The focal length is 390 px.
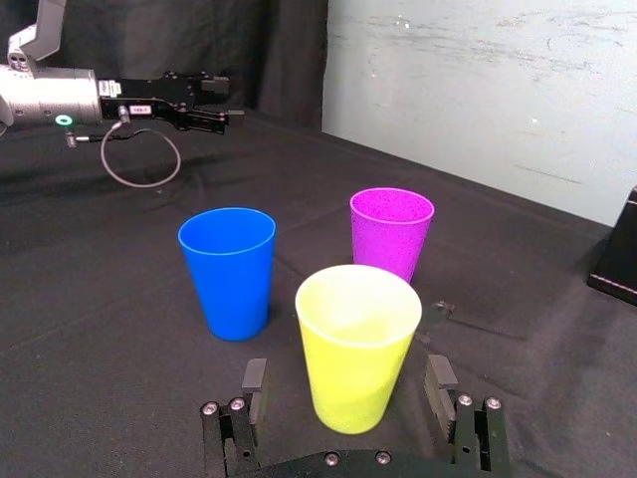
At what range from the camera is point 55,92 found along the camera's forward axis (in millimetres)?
379

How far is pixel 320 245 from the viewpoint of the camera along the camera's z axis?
40.1cm

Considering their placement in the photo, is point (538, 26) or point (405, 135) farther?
point (405, 135)

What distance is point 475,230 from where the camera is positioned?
436 millimetres

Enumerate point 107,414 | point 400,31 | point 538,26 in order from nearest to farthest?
point 107,414 → point 538,26 → point 400,31

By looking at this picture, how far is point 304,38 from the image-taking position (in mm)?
900

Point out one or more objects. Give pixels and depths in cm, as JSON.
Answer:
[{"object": "purple cup", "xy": [390, 232], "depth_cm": 27.7}, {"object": "yellow-green cup", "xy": [357, 344], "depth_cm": 17.3}, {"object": "blue cup", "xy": [230, 270], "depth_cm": 24.0}]

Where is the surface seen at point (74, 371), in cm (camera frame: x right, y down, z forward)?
(-16.4, 8.4, 25.6)

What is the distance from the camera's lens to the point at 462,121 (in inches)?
31.99

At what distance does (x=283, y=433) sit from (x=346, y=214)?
0.28m

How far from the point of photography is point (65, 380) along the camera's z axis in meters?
0.25

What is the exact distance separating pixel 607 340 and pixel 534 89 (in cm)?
55.2

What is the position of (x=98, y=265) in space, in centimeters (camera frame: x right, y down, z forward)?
(-20.8, 1.9, 36.1)

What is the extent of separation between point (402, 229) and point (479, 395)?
0.12 metres

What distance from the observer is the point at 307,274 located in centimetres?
35.9

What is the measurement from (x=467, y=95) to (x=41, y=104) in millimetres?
717

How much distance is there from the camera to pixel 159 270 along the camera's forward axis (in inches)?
14.07

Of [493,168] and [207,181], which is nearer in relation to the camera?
[207,181]
